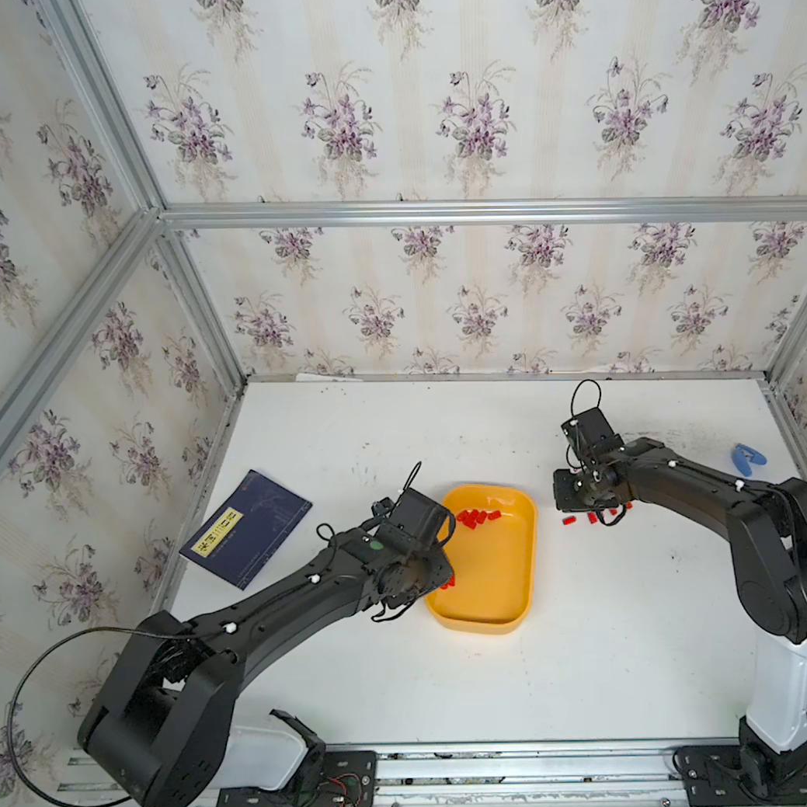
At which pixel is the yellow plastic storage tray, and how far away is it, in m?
(494, 591), 0.912 m
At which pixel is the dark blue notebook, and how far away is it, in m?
(251, 527), 0.982 m
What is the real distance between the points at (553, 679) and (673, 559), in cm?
29.0
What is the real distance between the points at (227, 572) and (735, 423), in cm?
99.2
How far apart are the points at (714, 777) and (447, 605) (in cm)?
43.3
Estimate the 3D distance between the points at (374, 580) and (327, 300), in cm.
70.3
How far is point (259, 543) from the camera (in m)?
0.968
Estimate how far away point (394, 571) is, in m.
0.623
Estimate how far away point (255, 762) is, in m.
0.558
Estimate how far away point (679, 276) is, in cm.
109.7
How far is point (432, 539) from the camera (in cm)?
71.2
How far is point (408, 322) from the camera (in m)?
1.170
